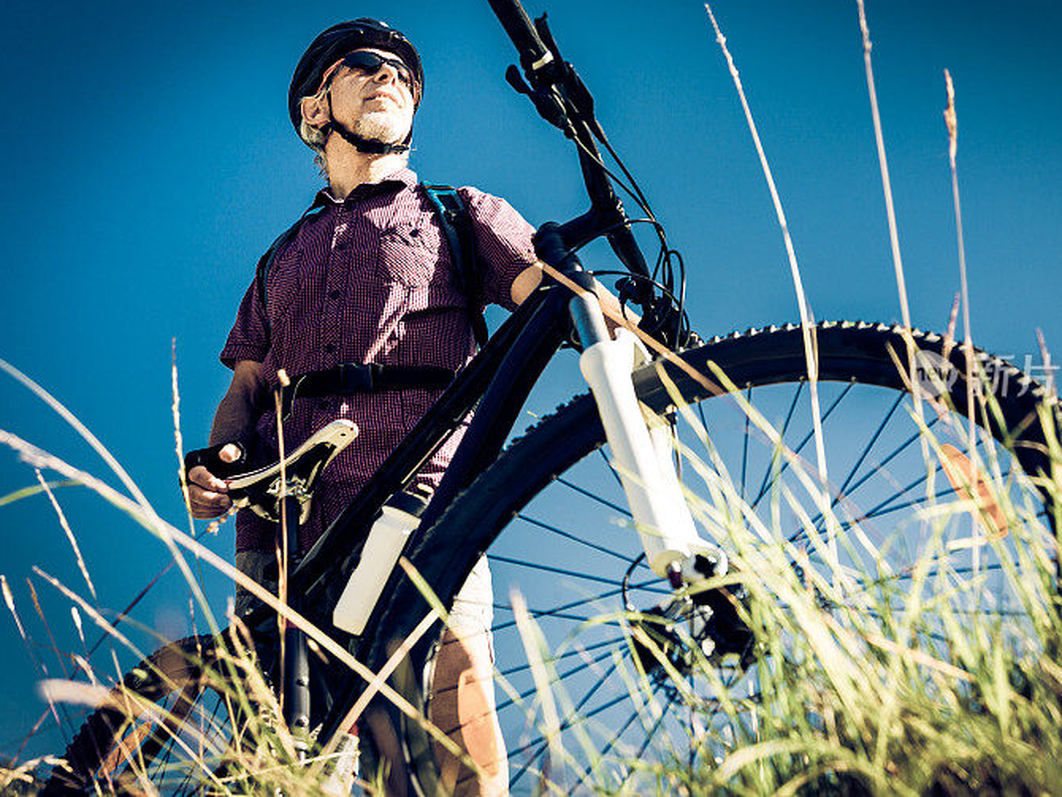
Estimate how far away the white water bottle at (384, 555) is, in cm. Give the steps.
Edge pixels: (411, 493), (340, 631)
Physical size ≈ 25.5 cm
Size in pixels = sqrt((411 - 340)^2 + (631 - 493)^2) = 155 px
Focal length ≈ 840 px
Distance from the camera = focal length * physical size / size in pixels = 840 * 25.5 / 155 = 138.2 cm
